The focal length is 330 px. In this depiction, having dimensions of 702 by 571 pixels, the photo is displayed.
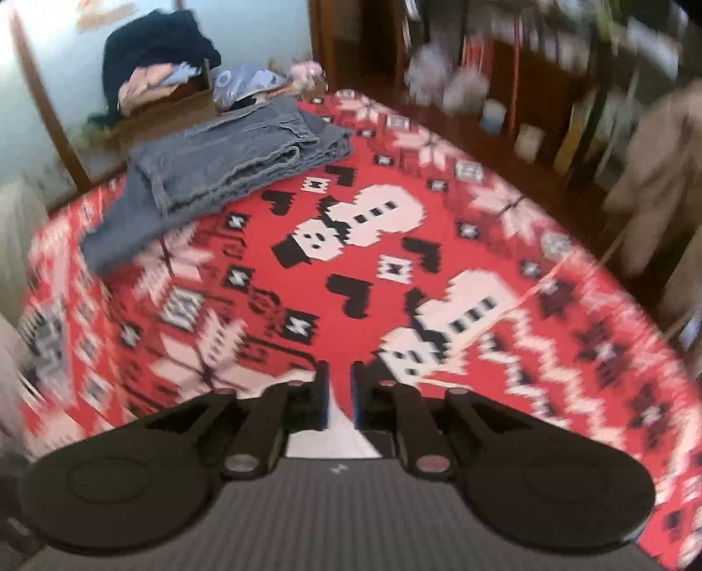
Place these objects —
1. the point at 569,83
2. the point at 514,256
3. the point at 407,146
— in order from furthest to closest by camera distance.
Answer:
the point at 569,83 → the point at 407,146 → the point at 514,256

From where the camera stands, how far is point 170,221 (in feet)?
0.905

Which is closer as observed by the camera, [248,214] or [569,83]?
[248,214]

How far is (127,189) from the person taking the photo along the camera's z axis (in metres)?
0.318

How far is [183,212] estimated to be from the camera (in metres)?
0.280

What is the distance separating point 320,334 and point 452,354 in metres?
0.095

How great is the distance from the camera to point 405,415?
0.077m

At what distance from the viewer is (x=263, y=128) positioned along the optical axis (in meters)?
0.342

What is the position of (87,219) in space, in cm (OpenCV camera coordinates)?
(-32.5, -9.1, 32.3)

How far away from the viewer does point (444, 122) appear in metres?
1.421

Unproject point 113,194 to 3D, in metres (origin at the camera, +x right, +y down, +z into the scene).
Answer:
(-0.299, -0.127, 0.346)

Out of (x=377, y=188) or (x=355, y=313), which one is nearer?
(x=355, y=313)

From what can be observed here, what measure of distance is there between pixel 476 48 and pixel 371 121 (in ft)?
5.133

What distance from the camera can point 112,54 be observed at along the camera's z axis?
751mm

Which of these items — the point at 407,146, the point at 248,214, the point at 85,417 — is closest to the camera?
the point at 85,417

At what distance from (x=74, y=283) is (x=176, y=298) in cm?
14.8

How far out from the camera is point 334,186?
0.319 m

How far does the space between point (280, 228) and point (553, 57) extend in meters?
1.541

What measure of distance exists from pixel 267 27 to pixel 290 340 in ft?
5.372

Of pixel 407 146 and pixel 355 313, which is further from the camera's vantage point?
pixel 407 146

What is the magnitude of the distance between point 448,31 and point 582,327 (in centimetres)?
220.0

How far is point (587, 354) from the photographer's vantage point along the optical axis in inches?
8.07

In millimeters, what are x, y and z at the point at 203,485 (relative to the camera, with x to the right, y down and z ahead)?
(-23, 33, 45)
